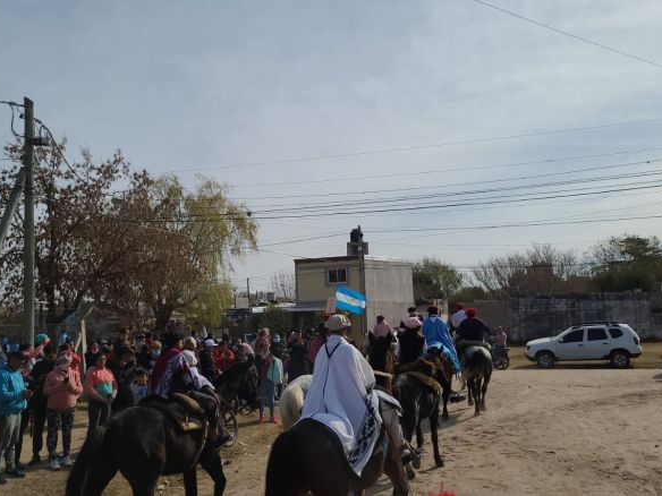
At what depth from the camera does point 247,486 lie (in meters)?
10.4

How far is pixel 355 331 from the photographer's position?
131 ft

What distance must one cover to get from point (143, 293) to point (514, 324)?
25489 mm

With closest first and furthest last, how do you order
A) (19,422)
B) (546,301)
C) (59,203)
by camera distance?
1. (19,422)
2. (59,203)
3. (546,301)

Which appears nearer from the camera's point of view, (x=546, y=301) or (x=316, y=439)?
(x=316, y=439)

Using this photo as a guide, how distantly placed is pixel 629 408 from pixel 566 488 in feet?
20.4

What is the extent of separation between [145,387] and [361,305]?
1201 cm

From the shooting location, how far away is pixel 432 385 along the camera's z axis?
10.6 m

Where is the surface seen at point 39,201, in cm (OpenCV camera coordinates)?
(-1054, -170, 2538)

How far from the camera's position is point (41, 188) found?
2585 cm

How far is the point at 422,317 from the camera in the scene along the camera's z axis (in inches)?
621

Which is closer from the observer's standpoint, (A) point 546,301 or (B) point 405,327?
(B) point 405,327

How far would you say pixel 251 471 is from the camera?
37.2 ft

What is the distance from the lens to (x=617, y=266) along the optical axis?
62802mm

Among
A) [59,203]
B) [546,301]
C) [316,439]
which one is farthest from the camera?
[546,301]

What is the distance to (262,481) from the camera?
417 inches

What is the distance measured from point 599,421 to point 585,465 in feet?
10.9

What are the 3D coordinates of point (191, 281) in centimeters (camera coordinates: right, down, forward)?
(-614, 147, 3079)

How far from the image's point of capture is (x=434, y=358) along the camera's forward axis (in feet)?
37.5

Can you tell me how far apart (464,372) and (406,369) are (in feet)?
15.7

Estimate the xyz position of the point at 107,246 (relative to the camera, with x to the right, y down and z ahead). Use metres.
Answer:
(-8.46, -0.06, 26.54)

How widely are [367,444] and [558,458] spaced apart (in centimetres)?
504

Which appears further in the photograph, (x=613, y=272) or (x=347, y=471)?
(x=613, y=272)
